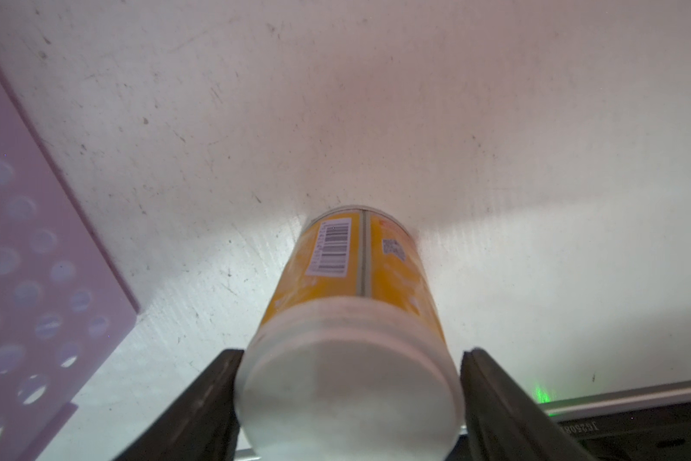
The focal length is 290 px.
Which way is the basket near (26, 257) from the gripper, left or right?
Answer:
Left.
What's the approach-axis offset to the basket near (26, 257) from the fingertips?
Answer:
3.4 cm.
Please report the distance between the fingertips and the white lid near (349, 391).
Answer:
1.7 cm.
